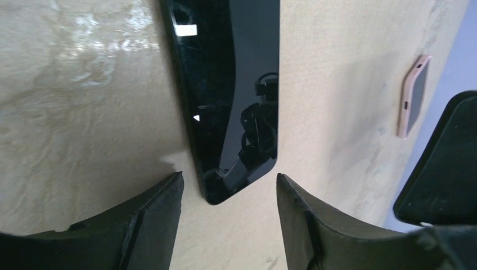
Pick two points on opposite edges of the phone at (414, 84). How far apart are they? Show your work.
Actual size ≈ 15.3 cm
Edges: (405, 138), (419, 56)
Apparent size = √((419 - 405)² + (138 - 56)²) = 83 px
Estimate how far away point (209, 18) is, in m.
0.120
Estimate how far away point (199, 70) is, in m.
0.127
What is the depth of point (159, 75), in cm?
11.9
